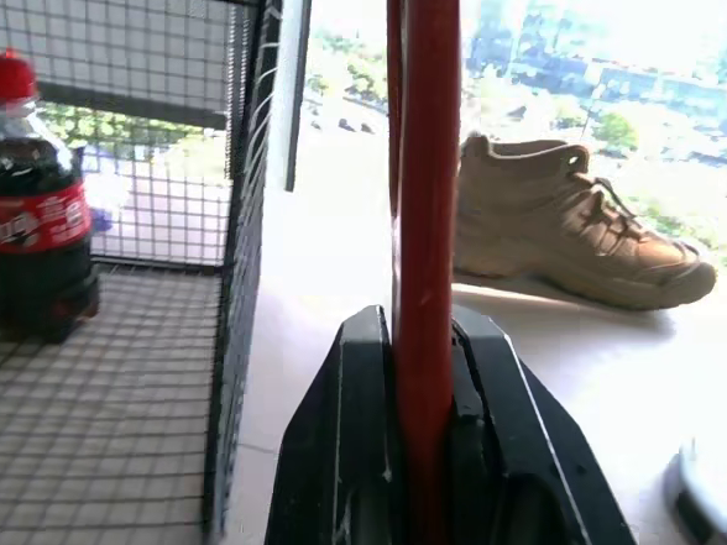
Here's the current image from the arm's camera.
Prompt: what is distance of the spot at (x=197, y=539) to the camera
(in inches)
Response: 7.6 in

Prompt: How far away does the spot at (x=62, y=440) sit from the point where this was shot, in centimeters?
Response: 22.7 cm

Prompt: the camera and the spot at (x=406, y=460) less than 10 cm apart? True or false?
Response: true

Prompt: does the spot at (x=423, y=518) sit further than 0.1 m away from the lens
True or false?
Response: false

